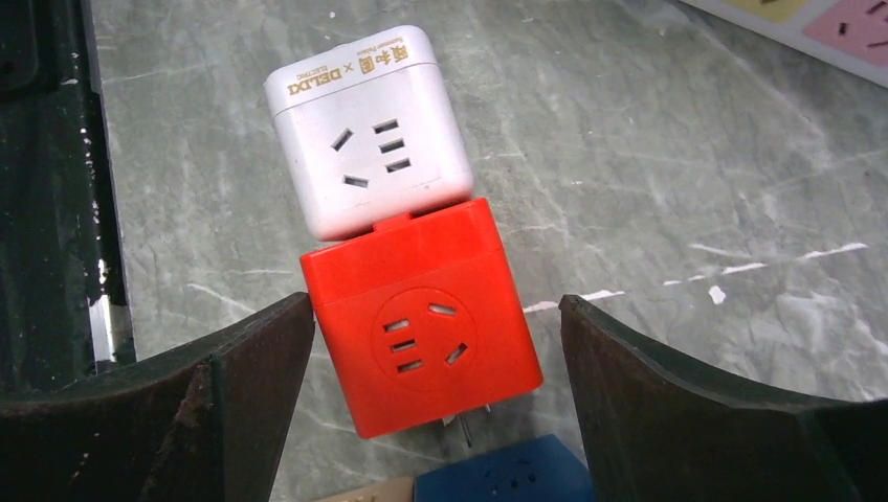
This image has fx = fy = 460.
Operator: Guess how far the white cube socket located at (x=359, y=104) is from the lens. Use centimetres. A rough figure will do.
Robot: It's about 14 cm away.
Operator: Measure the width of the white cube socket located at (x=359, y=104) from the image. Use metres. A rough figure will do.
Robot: Around 0.06 m, I'd say.
